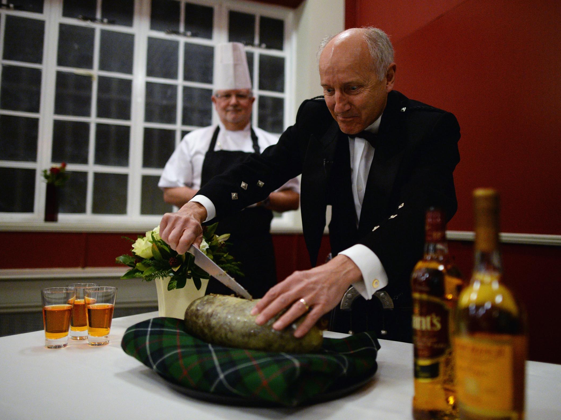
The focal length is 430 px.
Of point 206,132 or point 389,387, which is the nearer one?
point 389,387

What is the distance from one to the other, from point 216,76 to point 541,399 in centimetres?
244

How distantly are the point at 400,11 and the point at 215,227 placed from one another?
2333 millimetres

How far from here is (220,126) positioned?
8.97 feet

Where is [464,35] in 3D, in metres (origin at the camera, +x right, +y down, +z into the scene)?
(0.98, -0.93, 2.27)

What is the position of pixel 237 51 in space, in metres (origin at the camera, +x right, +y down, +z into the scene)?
(-0.27, -0.98, 2.68)

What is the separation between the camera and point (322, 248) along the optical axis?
10.2 feet

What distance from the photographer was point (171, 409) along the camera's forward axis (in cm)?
62

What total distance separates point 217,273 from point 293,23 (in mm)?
3250

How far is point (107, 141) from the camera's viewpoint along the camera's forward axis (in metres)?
3.24

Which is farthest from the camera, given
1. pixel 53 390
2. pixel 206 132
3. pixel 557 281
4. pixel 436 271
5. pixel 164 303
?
pixel 206 132

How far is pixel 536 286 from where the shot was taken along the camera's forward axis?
186 cm

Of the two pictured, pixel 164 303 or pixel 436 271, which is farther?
pixel 164 303

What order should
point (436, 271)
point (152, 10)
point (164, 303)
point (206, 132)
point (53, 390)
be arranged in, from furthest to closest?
point (152, 10), point (206, 132), point (164, 303), point (53, 390), point (436, 271)

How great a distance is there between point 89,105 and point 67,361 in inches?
109

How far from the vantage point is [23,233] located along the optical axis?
111 inches

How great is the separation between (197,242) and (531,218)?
1.51 metres

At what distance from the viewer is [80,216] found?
3129 millimetres

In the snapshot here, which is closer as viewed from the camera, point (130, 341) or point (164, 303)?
point (130, 341)

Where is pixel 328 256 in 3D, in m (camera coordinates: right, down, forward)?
(0.15, 0.14, 1.33)

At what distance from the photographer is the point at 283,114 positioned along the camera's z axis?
3717 millimetres

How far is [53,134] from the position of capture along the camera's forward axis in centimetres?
311

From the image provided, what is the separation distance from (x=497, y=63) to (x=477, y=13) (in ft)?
1.10
